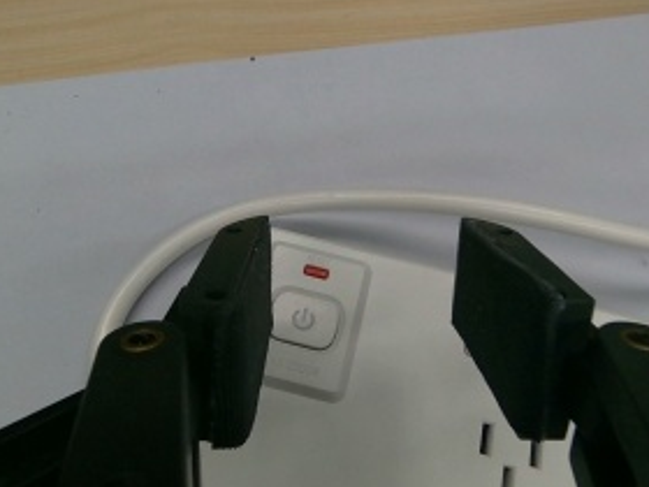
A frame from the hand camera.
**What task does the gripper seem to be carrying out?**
It seems to be reaching toward a power strip, perhaps to press its switch.

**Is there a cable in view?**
Yes, a white cable curves across the scene.

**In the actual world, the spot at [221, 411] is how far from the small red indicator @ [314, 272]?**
Roughly 2.5 in.

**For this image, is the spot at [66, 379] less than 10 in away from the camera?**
Yes.

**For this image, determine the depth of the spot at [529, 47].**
Roughly 8.3 in.

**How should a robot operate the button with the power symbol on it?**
Press it gently with one closed fingertip.

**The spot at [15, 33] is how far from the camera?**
Roughly 8.8 in.

